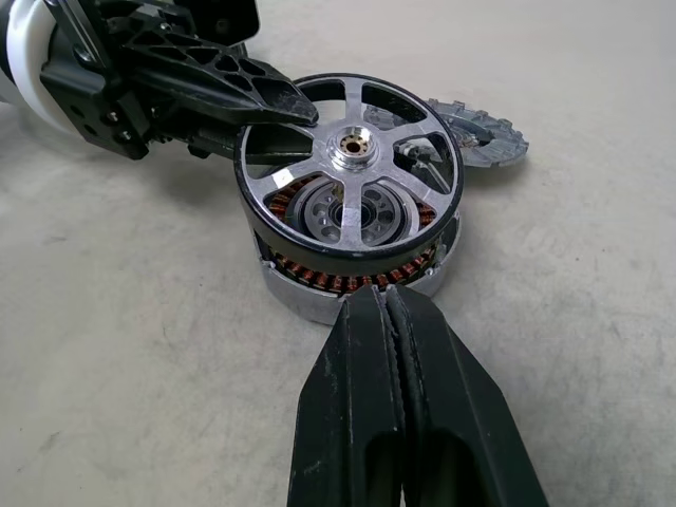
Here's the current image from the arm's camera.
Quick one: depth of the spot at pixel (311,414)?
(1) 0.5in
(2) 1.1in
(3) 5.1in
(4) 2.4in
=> 4
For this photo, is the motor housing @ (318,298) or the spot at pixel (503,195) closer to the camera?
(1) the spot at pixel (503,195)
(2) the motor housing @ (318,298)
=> 2
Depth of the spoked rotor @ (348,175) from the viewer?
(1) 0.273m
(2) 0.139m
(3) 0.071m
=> 2
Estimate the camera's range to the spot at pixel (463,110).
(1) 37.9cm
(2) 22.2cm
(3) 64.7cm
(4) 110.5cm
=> 2
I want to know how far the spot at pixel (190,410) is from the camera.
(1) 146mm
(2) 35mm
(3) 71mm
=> 1
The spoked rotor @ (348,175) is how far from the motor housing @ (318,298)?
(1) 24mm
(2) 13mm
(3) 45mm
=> 3
